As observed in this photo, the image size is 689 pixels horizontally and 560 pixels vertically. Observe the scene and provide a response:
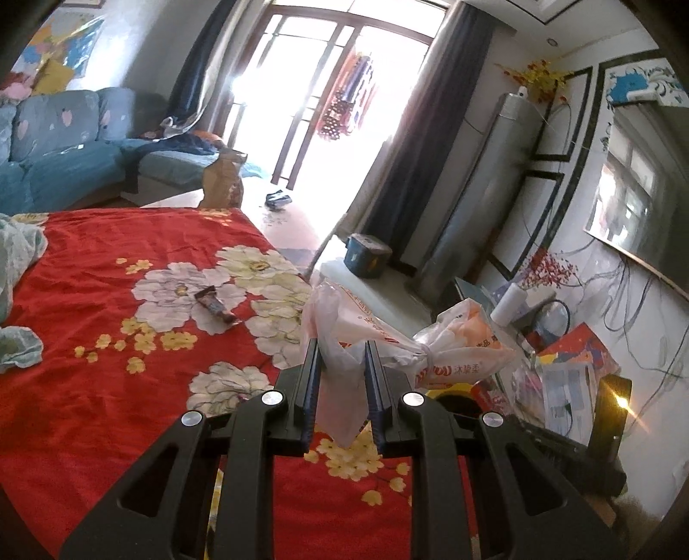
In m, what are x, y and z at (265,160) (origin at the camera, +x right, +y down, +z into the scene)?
(-0.772, -1.220, 2.356)

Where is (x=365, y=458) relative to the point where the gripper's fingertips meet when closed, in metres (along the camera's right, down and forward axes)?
(0.023, 0.142, 0.092)

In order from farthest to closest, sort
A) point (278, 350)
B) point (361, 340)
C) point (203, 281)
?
point (203, 281) → point (278, 350) → point (361, 340)

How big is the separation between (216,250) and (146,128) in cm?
264.0

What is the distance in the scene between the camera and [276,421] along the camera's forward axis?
6.9 cm

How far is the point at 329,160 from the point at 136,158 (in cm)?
194.7

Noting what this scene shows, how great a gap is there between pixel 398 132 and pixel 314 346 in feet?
6.753

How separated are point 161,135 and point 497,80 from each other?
117.52 inches

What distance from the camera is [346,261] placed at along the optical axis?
2.026 m

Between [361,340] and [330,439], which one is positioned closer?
[361,340]

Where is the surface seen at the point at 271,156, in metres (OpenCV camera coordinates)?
(-0.700, -1.245, 2.330)

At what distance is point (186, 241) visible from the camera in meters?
0.428

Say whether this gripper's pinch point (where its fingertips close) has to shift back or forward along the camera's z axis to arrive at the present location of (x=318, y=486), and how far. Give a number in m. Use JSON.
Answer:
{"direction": "forward", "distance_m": 0.052}

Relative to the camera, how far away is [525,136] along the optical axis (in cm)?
137.4

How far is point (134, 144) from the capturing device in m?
1.386

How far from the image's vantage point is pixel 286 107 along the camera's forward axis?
210.6 cm

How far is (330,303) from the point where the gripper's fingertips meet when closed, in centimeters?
2.5

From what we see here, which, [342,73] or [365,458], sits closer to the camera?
[365,458]

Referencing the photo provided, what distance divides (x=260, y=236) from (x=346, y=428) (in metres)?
0.497

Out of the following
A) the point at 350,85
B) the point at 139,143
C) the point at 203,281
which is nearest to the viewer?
the point at 203,281

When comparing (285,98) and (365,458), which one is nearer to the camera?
(365,458)

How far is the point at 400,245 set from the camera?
2181 mm

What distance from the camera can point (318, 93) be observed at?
2035 millimetres

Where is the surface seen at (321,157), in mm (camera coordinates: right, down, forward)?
(-233, -1341, 2619)

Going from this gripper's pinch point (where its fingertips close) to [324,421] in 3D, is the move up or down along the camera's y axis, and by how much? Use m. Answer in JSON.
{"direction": "down", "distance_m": 0.038}

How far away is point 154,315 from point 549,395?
3.303 ft

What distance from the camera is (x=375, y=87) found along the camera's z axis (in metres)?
2.253
